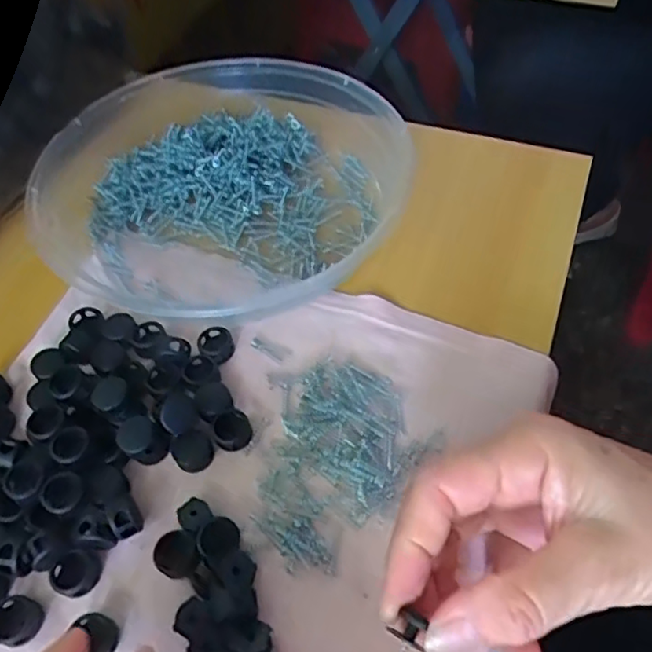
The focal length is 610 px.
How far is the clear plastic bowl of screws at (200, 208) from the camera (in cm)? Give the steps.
Opposite edges: (24, 198), (411, 180)
Physical size ≈ 22.5 cm
Size in the image = √((411 - 24)² + (198 - 180)²) = 387 px
Distance from the camera = focal length × physical size / size in the image = 610 × 22.5 / 387 = 35.5 cm
